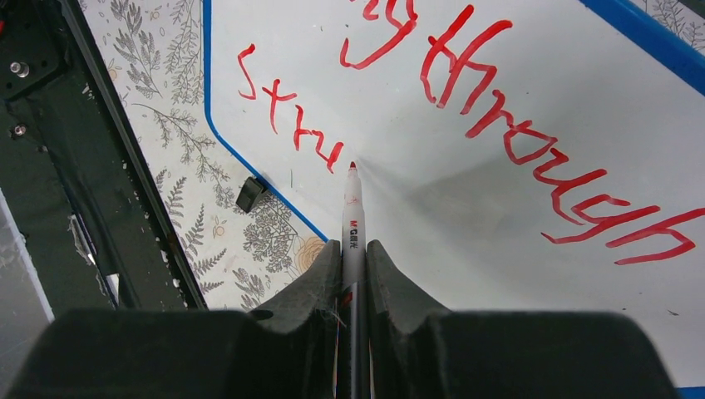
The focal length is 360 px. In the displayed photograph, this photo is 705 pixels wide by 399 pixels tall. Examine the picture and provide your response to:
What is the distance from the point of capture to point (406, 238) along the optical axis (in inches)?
8.18

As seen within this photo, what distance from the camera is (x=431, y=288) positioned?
0.717 ft

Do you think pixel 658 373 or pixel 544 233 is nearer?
pixel 658 373

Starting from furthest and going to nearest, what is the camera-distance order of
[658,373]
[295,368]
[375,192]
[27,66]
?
[27,66] → [375,192] → [295,368] → [658,373]

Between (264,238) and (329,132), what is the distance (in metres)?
0.137

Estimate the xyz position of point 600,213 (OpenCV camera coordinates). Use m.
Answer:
(0.089, 0.003, 0.129)

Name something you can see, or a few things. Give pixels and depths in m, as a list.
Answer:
- whiteboard [490, 274]: 0.181 m
- marker [352, 212]: 0.157 m

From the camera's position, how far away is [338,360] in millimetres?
103

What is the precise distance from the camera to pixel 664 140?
106 millimetres

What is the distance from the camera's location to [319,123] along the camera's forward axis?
0.197m

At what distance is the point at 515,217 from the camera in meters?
0.152

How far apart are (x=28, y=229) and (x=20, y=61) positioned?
153mm

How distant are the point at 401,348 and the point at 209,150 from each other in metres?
0.298

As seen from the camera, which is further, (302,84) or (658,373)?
(302,84)

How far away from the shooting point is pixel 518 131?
0.131 metres

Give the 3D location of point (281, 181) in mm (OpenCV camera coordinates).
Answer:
(-53, -16, 257)

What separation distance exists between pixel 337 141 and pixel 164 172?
195 mm

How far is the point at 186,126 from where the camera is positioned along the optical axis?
12.16 inches
